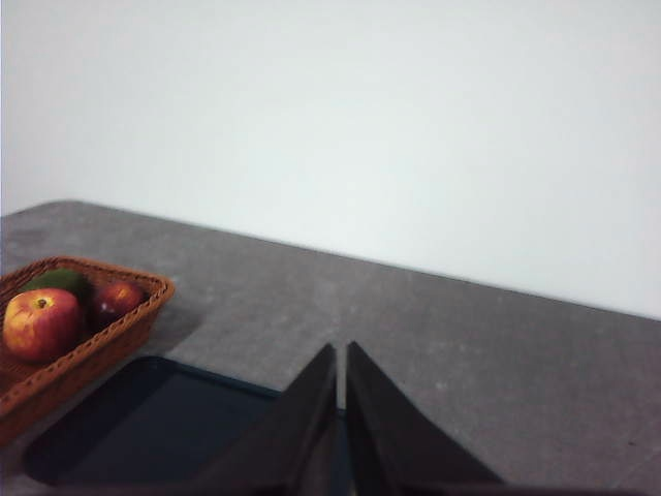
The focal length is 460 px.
1. How much distance lies between the spot at pixel x=5, y=183 and the spot at pixel x=548, y=353, point to point (cm)?
109.7
2. In this picture, how far from the camera is the spot at pixel x=494, y=110 (cm)?
63.9
3. So how far is the spot at pixel x=594, y=391 from the spot at pixel x=25, y=451 (cm)?
56.2
4. Checking: how far is the spot at pixel x=5, y=183 from my camera right now (cm)?
100.3
5. Along the viewing direction, how far away is the spot at pixel x=25, y=451 (cm)?
39.4
6. Distance of the spot at pixel x=465, y=197 from the lens (cm)?
69.7
7. Work out how far the spot at pixel x=548, y=353 is from the camera's viewpoint. (in cm)
57.8
8. Can you tell how far the spot at pixel x=594, y=391 is from the camera (cm)?
51.8
